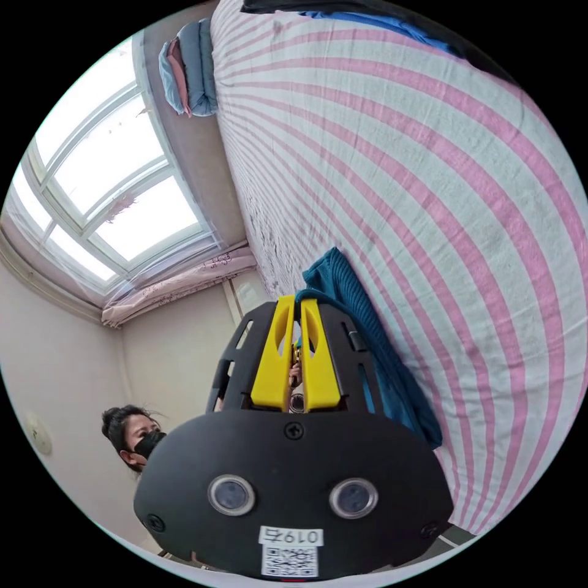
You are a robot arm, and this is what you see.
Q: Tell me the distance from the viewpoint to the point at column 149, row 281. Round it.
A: Approximately 204 cm
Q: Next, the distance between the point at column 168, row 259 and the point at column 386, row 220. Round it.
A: Approximately 284 cm
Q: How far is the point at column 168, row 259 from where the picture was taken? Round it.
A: Approximately 208 cm
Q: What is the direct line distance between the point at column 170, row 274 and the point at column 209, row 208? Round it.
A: Approximately 120 cm
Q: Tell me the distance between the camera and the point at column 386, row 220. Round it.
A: Approximately 16 cm
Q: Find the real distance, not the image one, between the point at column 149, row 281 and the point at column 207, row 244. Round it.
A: Approximately 113 cm
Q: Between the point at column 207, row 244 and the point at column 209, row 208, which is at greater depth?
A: The point at column 207, row 244
